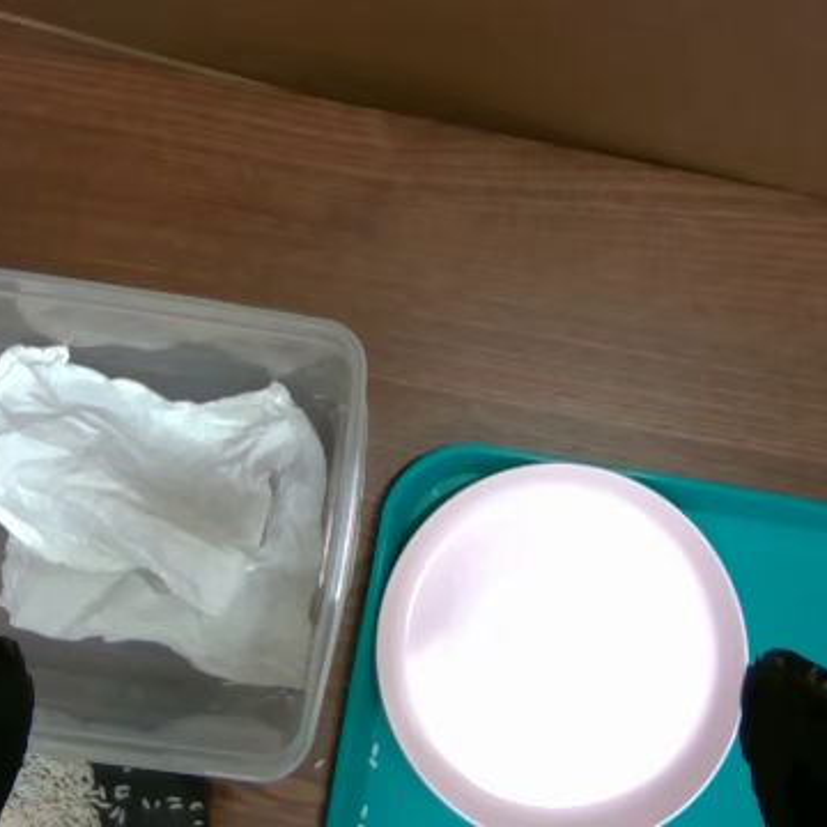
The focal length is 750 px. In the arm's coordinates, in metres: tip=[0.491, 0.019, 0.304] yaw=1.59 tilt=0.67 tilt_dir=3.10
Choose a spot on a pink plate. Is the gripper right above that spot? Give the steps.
Pink plate: at (563, 623)
Where the gripper would land: (356, 600)
Offset right in the image ≈ 0.110 m
Offset up in the image ≈ -0.010 m
Image right, in the arm's axes = (cos(yaw), sin(yaw)) = (cos(1.59), sin(1.59)) = (-0.019, 1.000)
Image up, in the arm's axes = (-sin(yaw), cos(yaw)) = (-1.000, -0.019)
Move = offset right * image right + offset up * image up = 0.110 * (-0.019, 1.000) + (-0.010) * (-1.000, -0.019) = (0.008, 0.110) m
New position = tip + move = (0.491, 0.019) + (0.008, 0.110) = (0.499, 0.129) m
Distance to move = sqrt(0.008^2 + 0.110^2) = 0.110 m
Lined up (within 0.02 m)? 0.110 >= 0.02, so no
